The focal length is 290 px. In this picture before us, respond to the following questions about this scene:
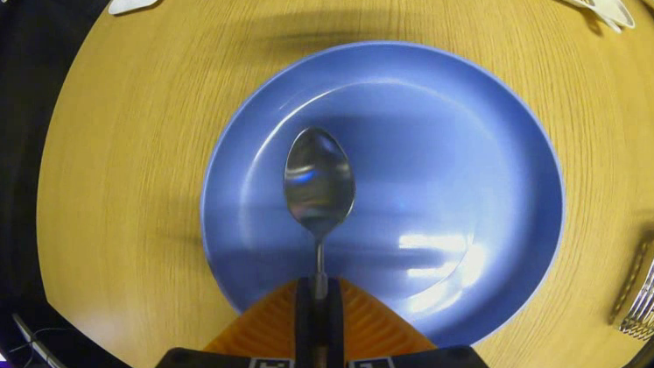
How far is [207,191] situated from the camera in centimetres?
15.1

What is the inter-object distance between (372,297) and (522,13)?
0.27m

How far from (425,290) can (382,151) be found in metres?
0.10

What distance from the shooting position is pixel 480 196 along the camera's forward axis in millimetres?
149

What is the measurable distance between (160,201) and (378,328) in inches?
7.43

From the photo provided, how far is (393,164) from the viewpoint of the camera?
0.16 meters

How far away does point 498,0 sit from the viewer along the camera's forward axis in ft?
0.53

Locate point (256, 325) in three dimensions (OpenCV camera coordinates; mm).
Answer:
(-27, 63, 96)

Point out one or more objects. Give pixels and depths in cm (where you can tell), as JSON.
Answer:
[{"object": "blue plate", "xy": [456, 124], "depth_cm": 15.4}, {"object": "spoon", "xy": [319, 182]}]

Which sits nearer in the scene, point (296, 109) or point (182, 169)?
point (296, 109)

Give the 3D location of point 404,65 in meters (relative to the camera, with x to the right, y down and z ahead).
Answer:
(0.047, -0.082, 0.155)

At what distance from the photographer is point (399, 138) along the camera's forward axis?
6.37 inches

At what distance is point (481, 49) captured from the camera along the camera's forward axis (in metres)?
0.16

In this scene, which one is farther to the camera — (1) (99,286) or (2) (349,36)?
(1) (99,286)

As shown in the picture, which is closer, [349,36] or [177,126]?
[349,36]

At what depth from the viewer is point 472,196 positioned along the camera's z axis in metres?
0.15

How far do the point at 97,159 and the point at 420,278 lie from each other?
0.31m

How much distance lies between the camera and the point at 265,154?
0.559 feet
